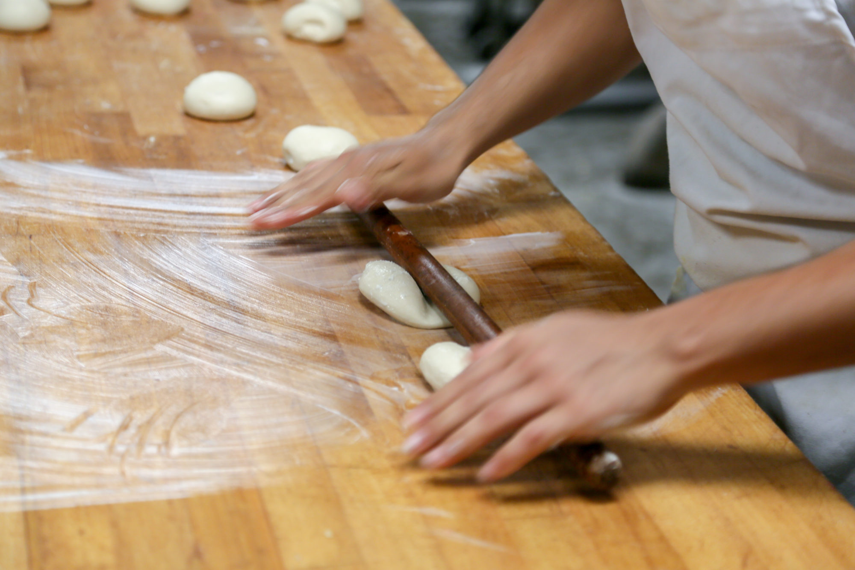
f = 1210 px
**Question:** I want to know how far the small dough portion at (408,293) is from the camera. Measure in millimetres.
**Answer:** The camera is 840 mm from the small dough portion at (408,293).

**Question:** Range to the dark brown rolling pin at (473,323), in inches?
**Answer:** Depth: 31.4 in.

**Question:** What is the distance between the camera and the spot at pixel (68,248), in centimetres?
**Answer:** Approximately 86.9 cm.

